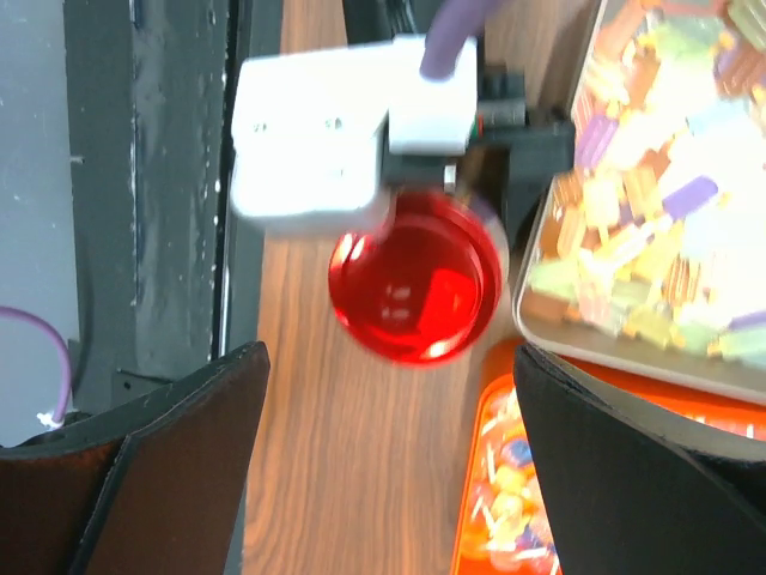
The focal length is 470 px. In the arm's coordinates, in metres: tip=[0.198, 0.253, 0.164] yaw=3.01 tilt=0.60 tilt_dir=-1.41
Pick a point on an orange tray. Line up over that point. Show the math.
Orange tray: pixel (733, 416)
Spot straight below the gripper: (400, 326)
Error right in the image ≈ 0.162 m
Error up in the image ≈ -0.069 m
Image right, in the arm's axes = (cos(yaw), sin(yaw)) = (cos(3.01), sin(3.01)) = (-0.991, 0.131)
Image up, in the arm's axes = (-sin(yaw), cos(yaw)) = (-0.131, -0.991)
Move = error right · image right + error up · image up = 0.162 · (-0.991, 0.131) + (-0.069) · (-0.131, -0.991) = (-0.152, 0.090) m
Target = tip + move = (0.198, 0.253) + (-0.152, 0.090) = (0.046, 0.343) m
Length of the move = √((-0.152)² + 0.090²) = 0.177 m
Already lined up (within 0.02 m)? 0.177 ≥ 0.02, so no
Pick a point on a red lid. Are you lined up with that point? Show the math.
Red lid: pixel (415, 290)
Spot straight below the gripper: (400, 326)
Error right in the image ≈ 0.006 m
Error up in the image ≈ 0.014 m
Image right, in the arm's axes = (cos(yaw), sin(yaw)) = (cos(3.01), sin(3.01)) = (-0.991, 0.131)
Image up, in the arm's axes = (-sin(yaw), cos(yaw)) = (-0.131, -0.991)
Move = error right · image right + error up · image up = 0.006 · (-0.991, 0.131) + 0.014 · (-0.131, -0.991) = (-0.008, -0.013) m
Target = tip + move = (0.198, 0.253) + (-0.008, -0.013) = (0.190, 0.240) m
Length of the move = √((-0.008)² + (-0.013)²) = 0.015 m
Lined up (within 0.02 m)? 0.015 < 0.02, so yes
